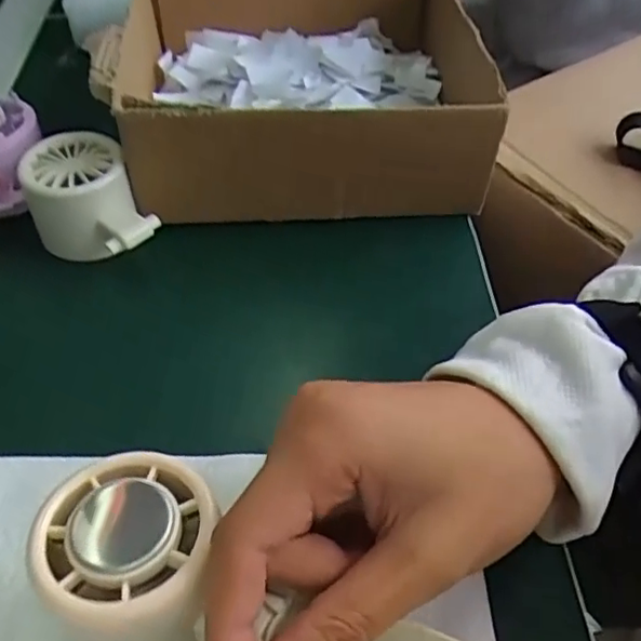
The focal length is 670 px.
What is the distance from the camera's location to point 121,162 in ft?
1.132

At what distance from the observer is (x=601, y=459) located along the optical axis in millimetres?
216

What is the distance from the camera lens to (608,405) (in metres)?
0.224

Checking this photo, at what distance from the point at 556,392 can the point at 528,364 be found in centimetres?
1.3

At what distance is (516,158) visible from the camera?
0.434 meters

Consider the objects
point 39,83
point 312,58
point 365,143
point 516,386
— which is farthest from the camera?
point 39,83

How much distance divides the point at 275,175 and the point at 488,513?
21.2cm

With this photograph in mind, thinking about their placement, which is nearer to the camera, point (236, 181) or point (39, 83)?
point (236, 181)

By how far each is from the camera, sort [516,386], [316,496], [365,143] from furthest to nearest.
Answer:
[365,143] > [516,386] > [316,496]

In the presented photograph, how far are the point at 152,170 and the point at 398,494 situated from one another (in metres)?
0.226

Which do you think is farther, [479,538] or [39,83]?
[39,83]

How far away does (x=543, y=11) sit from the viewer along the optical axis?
27.36 inches

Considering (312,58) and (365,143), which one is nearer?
(365,143)

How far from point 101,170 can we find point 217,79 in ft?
0.401

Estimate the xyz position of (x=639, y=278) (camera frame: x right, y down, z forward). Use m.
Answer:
(0.128, -0.017, 0.267)

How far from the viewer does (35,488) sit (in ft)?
0.866

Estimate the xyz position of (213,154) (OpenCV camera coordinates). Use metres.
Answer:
(-0.053, -0.083, 0.334)

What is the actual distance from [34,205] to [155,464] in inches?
7.55

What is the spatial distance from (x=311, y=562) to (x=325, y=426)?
0.043 metres

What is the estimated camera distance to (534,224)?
16.11 inches

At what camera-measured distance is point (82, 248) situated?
14.00 inches

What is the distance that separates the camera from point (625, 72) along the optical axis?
56.4cm

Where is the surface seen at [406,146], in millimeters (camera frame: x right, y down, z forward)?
(44, -89, 344)
